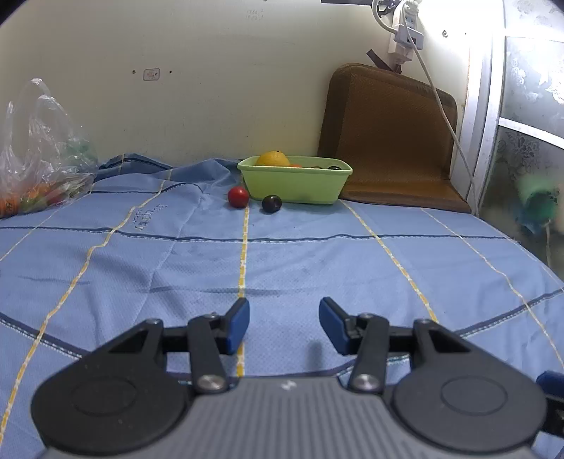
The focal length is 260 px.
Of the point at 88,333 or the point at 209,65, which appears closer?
the point at 88,333

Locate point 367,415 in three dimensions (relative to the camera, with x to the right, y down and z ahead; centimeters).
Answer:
(1.8, 4.0, 4.9)

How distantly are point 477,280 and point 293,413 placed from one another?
284 millimetres

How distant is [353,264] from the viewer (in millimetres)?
248

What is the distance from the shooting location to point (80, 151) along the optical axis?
341 mm

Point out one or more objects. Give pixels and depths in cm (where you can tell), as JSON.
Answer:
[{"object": "glass partition", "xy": [528, 141]}, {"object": "yellow-orange fruit", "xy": [273, 159], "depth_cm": 44.5}, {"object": "clear plastic bag", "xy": [38, 166]}, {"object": "white cable", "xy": [439, 103]}, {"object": "red round fruit", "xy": [238, 197], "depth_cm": 34.1}, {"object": "light green tub", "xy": [296, 184], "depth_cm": 36.5}]

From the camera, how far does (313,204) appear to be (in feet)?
1.284

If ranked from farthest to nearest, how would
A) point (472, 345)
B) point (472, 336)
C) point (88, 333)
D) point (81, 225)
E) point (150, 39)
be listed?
point (150, 39), point (81, 225), point (472, 336), point (88, 333), point (472, 345)

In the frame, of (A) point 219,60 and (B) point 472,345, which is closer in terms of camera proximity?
(B) point 472,345

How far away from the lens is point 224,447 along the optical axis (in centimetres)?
4.0

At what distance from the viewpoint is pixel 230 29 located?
361mm

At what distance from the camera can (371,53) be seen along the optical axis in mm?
428

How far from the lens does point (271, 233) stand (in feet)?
0.951

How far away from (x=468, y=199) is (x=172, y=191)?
72.2 centimetres

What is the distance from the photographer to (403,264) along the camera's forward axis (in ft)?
0.836

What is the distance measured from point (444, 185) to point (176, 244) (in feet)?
2.030

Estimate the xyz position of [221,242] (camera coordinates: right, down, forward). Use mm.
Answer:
(-69, 0, 262)

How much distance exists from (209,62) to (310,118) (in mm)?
230
